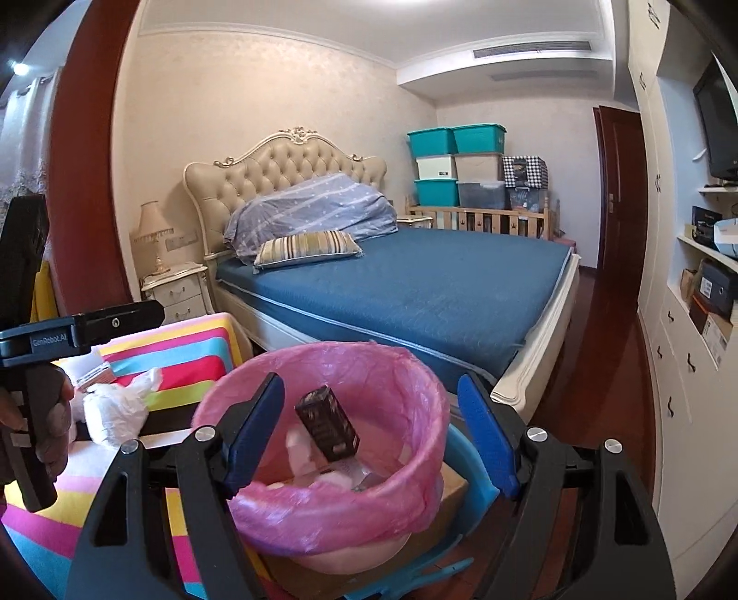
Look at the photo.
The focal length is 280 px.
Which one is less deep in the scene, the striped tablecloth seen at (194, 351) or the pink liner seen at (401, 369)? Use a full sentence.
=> For the striped tablecloth seen at (194, 351) versus the pink liner seen at (401, 369), closer to the camera is the pink liner.
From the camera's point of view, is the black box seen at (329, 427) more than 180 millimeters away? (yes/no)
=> Yes.
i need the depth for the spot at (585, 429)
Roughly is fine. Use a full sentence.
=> Relative to the camera, the spot at (585, 429) sits at a depth of 91 centimeters.
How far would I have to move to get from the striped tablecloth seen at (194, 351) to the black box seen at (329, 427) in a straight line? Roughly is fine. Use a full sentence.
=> A straight line from the striped tablecloth seen at (194, 351) to the black box seen at (329, 427) would be 26 centimeters long.
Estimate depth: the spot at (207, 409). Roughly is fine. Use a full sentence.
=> The distance between the lens and the spot at (207, 409) is 23 centimeters.
